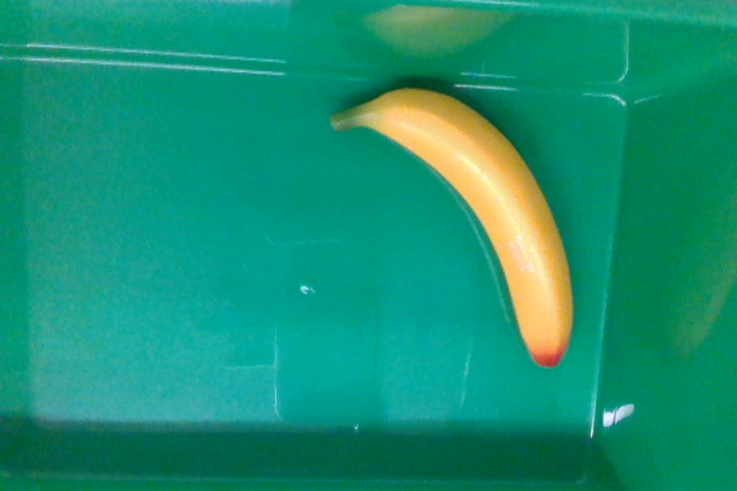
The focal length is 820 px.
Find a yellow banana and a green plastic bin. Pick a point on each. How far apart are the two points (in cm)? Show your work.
Yellow banana: at (492, 207), depth ≈ 42.4 cm
Green plastic bin: at (140, 267), depth ≈ 45.0 cm
Gap in the image plane ≈ 19.2 cm
Depth gap = 45.0 - 42.4 = 2.6 cm
Distance = sqrt(gap in the image plane^2 + depth gap^2) = sqrt(19.2^2 + 2.6^2) = 19.4 cm
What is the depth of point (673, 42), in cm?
35.4
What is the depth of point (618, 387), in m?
0.467
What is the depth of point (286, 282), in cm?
45.8
